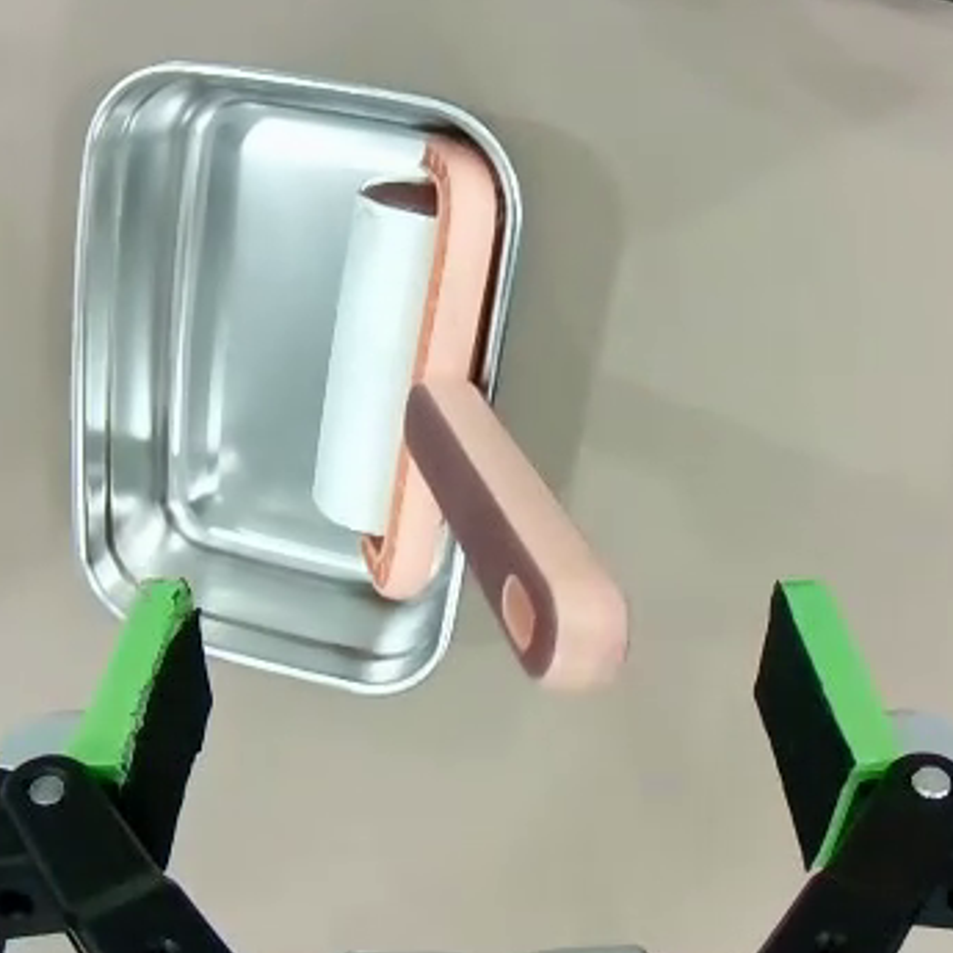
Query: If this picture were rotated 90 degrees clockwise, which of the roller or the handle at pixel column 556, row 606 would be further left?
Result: the handle
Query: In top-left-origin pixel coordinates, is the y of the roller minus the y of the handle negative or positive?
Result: negative
